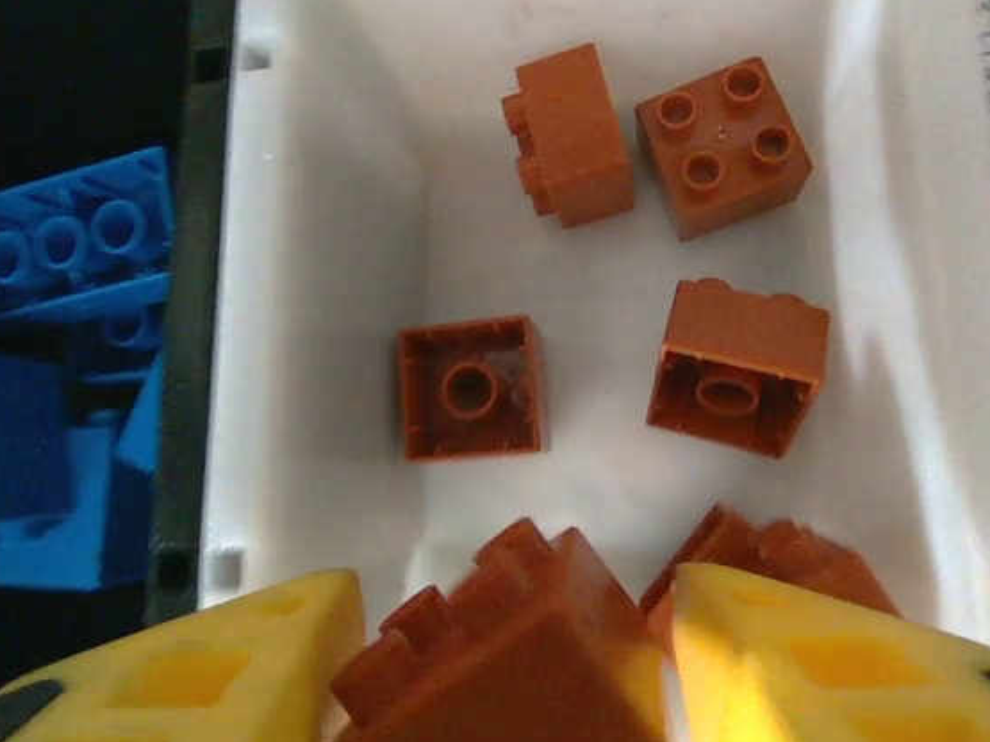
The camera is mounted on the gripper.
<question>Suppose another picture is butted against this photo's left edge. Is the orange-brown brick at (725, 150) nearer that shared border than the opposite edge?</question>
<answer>no</answer>
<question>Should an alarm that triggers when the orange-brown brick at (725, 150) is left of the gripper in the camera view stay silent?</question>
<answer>yes</answer>
